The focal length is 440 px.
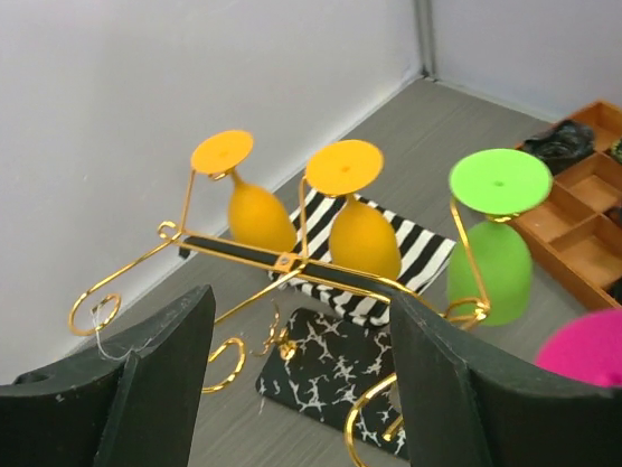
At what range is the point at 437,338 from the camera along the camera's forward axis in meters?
0.099

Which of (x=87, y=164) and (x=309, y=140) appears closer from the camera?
(x=87, y=164)

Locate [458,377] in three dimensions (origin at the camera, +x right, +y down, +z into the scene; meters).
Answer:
(0.028, 0.027, 0.083)

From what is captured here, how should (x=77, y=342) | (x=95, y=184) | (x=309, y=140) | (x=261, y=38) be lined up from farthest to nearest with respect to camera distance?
(x=309, y=140)
(x=77, y=342)
(x=261, y=38)
(x=95, y=184)

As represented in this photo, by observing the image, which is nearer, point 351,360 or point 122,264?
point 351,360

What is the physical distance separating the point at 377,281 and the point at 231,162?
0.232 metres

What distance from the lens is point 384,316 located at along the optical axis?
24.44 inches

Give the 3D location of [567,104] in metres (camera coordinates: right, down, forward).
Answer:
(0.457, -0.229, 0.785)

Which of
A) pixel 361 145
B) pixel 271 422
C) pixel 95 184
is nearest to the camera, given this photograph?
pixel 361 145

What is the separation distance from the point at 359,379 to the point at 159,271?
1.456ft

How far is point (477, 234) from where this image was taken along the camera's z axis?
402mm

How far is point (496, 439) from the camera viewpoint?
2.63 inches

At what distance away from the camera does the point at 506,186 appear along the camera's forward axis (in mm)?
348

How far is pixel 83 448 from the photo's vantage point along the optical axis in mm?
62

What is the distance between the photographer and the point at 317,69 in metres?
0.830

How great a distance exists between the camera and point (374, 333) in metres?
0.596

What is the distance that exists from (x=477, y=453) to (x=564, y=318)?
0.568 meters

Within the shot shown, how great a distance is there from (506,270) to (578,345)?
174mm

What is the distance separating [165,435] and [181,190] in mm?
712

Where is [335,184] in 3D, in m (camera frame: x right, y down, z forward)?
(0.022, -0.046, 0.413)

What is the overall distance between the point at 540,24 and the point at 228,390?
2.516 feet

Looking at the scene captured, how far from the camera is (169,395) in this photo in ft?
0.331
